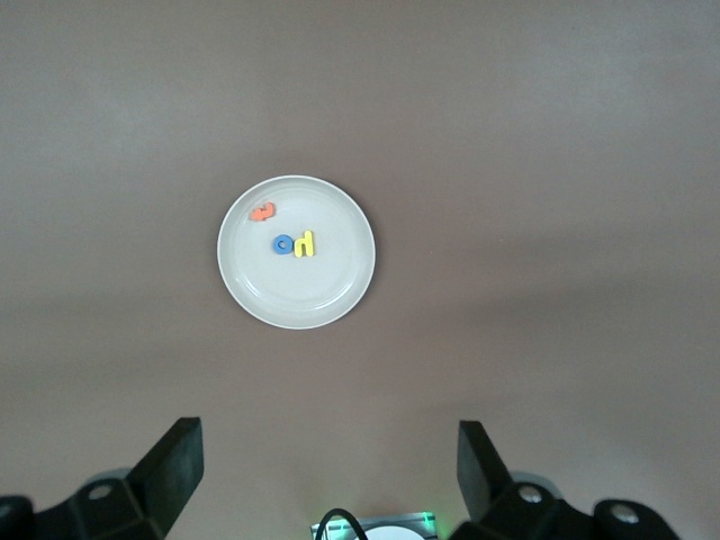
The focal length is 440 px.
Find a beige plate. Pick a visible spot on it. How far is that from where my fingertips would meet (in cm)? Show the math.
Where the fingertips would meet: pixel (334, 430), depth ≈ 16.4 cm
Beige plate: pixel (294, 295), depth ≈ 58.3 cm
Ahead = object depth − fingertip depth = 58.3 − 16.4 = 41.9 cm
Right of the fingertips ≈ -8.1 cm
Down from the fingertips ≈ -2.8 cm
Distance = √(ahead² + right² + down²) = √(41.9² + (-8.1)² + (-2.8)²) = 42.8 cm
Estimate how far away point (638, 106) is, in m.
0.538
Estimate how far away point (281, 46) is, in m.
0.511
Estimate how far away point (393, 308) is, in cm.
59.6
